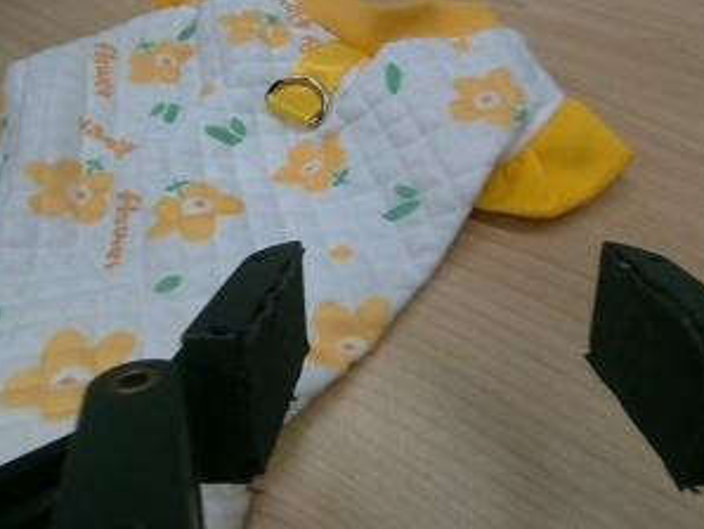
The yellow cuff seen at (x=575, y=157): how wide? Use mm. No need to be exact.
26 mm
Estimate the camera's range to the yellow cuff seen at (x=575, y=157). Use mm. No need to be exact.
176 mm
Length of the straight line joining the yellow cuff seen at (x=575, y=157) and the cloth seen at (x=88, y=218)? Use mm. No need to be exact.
164 mm
